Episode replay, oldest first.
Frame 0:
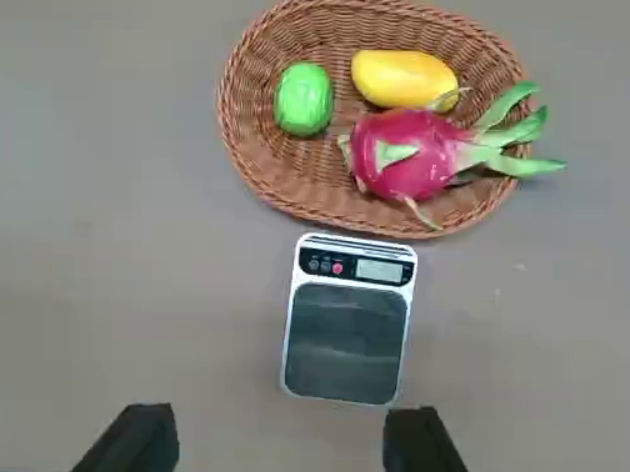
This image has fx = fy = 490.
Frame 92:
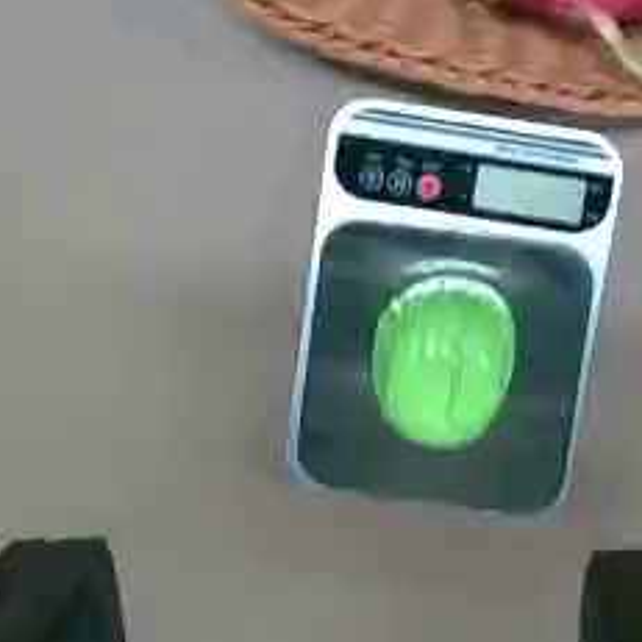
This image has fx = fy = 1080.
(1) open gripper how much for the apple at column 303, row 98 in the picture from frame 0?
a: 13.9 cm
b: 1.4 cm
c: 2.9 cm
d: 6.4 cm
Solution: d
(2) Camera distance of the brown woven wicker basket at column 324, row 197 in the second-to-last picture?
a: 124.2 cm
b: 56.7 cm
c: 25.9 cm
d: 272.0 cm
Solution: b
